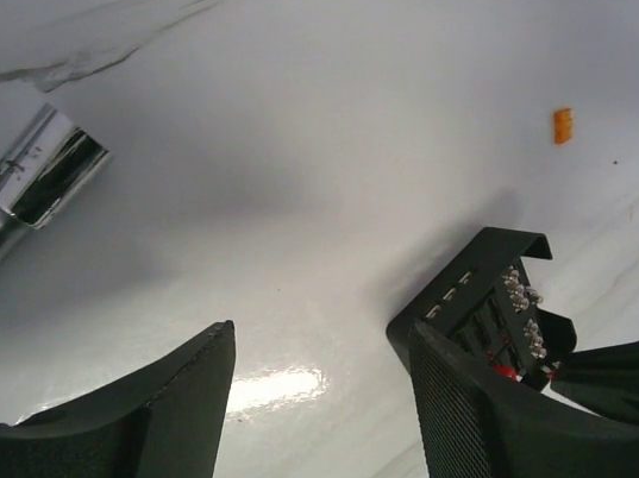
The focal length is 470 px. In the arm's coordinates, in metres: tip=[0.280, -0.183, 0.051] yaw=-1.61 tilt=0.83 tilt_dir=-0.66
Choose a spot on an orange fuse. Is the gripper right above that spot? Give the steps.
Orange fuse: pixel (563, 115)
Where the gripper would land: (244, 293)
Error right in the image ≈ 0.197 m
Error up in the image ≈ 0.079 m
Image right, in the arm's axes = (cos(yaw), sin(yaw)) = (cos(-1.61), sin(-1.61)) = (-0.039, -0.999)
Image up, in the arm's axes = (-sin(yaw), cos(yaw)) = (0.999, -0.039)
Move = error right × image right + error up × image up = 0.197 × (-0.039, -0.999) + 0.079 × (0.999, -0.039) = (0.071, -0.200) m
Goal = tip + move = (0.280, -0.183) + (0.071, -0.200) = (0.351, -0.383) m
Length of the move = √(0.071² + (-0.200)²) = 0.212 m
Lined up (within 0.02 m)? 0.212 ≥ 0.02, so no
